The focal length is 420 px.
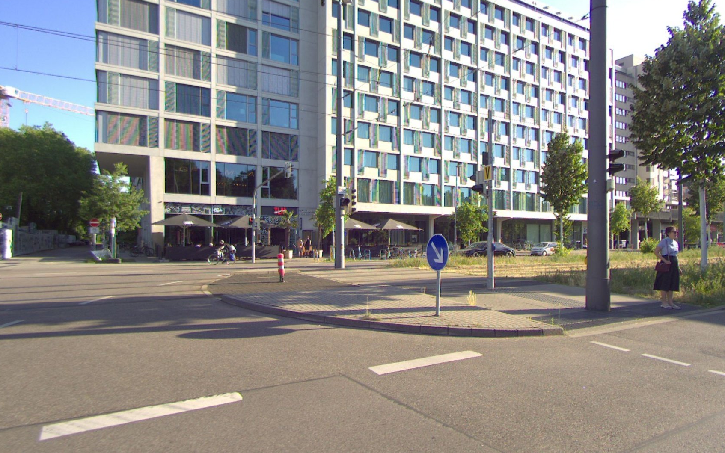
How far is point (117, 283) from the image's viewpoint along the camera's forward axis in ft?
37.3

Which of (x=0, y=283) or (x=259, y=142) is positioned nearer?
(x=0, y=283)

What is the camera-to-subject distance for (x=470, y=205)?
4134 centimetres

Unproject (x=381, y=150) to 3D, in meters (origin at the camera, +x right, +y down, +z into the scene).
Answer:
(1.96, -7.71, 44.83)

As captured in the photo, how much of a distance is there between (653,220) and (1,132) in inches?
4490

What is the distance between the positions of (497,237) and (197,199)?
124 feet

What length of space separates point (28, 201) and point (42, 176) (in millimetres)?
10085

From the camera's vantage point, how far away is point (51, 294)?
9519 mm

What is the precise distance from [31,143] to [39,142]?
1172mm

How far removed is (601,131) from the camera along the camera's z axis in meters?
8.54

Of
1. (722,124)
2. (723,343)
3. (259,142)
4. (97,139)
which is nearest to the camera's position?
(723,343)

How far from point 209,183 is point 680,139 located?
34370 mm

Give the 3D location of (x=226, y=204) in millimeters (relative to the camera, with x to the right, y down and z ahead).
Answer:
(-12510, -1947, 38496)

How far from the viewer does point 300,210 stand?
41954mm

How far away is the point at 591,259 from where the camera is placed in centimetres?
841

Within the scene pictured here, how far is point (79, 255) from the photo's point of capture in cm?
3193

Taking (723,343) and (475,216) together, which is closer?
(723,343)

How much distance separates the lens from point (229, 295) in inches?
330

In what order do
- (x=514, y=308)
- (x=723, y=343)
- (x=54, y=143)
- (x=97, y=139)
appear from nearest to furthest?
(x=723, y=343), (x=514, y=308), (x=97, y=139), (x=54, y=143)

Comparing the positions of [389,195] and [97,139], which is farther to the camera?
[389,195]

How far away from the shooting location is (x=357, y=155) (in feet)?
142

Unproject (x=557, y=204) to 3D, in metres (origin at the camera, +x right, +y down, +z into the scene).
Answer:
(12.19, -1.32, 26.59)

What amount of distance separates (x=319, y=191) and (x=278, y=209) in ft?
24.3
